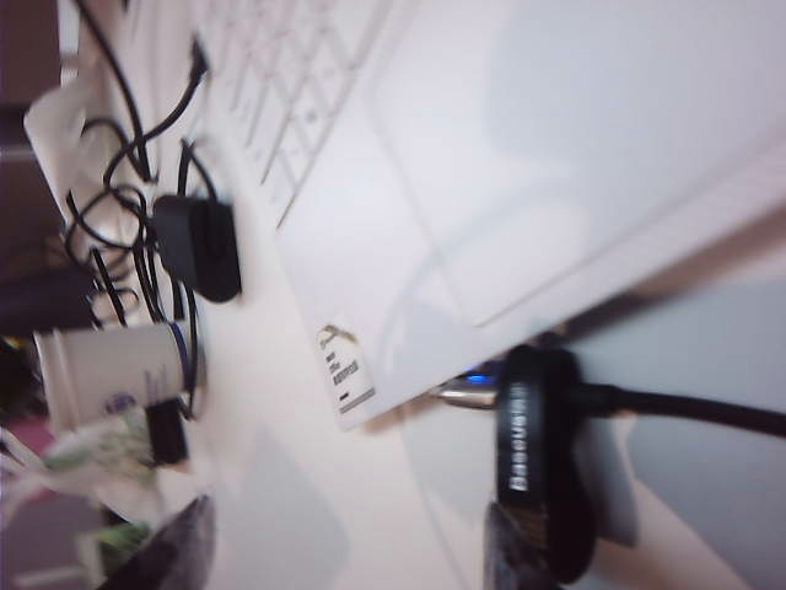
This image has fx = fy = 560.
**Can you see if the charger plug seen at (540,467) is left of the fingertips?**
No

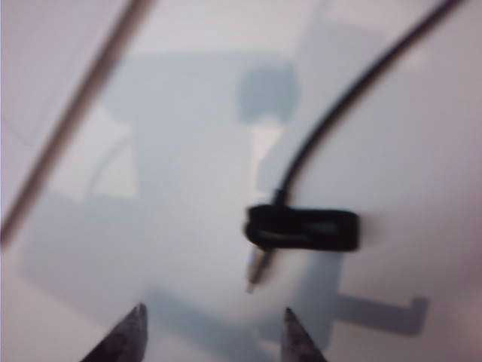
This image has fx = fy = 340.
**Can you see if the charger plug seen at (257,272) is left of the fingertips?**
No

